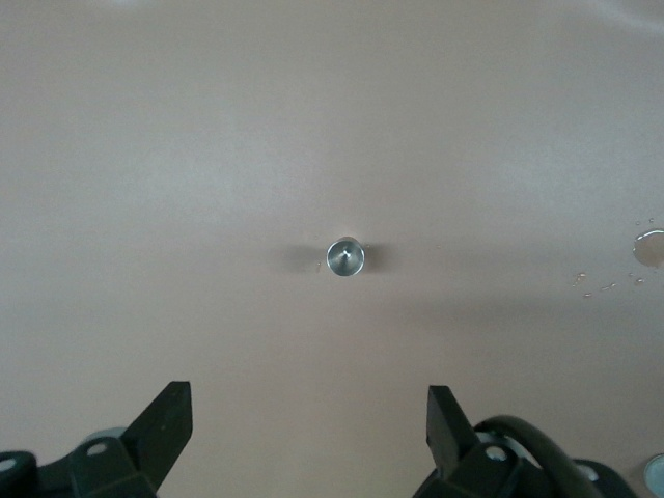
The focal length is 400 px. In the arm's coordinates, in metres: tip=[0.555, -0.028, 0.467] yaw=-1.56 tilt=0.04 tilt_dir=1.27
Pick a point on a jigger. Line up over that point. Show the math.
Jigger: pixel (344, 257)
Spot straight below the gripper: (342, 270)
Gap right in the picture ≈ 0.006 m
Gap up in the picture ≈ 0.027 m
Picture right, in the arm's axes = (cos(yaw), sin(yaw)) = (cos(-1.56), sin(-1.56)) = (0.011, -1.000)
Picture up, in the arm's axes = (-sin(yaw), cos(yaw)) = (1.000, 0.011)
Move = gap right × picture right + gap up × picture up = 0.006 × (0.011, -1.000) + 0.027 × (1.000, 0.011) = (0.027, -0.006) m
New position = tip + move = (0.555, -0.028) + (0.027, -0.006) = (0.582, -0.034) m
Length of the move = √(0.027² + (-0.006)²) = 0.028 m
Lined up before moving (within 0.02 m)? 0.028 ≥ 0.02, so no
